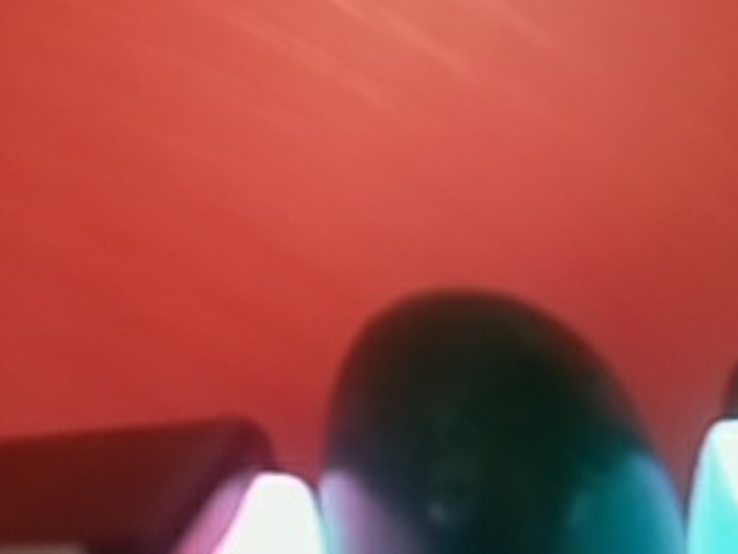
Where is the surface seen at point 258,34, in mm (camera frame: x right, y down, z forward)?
(-14, -30, 114)

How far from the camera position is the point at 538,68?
0.11 meters

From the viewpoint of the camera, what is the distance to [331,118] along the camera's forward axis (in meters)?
0.12

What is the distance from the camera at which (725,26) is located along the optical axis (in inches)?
4.21

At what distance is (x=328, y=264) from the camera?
0.12 metres

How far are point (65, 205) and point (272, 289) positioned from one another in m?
0.03

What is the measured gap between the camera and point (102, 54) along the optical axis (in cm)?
11.7

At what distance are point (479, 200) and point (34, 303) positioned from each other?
57 millimetres

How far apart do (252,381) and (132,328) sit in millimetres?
16

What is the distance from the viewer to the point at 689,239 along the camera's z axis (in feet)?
0.36

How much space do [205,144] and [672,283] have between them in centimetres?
6.0

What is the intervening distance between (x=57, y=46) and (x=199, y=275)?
0.110 ft

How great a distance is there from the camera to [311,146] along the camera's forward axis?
11.5 cm

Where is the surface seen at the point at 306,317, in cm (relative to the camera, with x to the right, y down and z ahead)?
(-0.8, 0.5, 11.8)

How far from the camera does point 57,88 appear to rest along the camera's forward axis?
0.12 m

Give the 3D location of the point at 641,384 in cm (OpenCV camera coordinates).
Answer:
(3.3, 1.4, 11.3)

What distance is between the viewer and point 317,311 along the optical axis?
11.8 cm

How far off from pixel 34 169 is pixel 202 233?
2.2cm
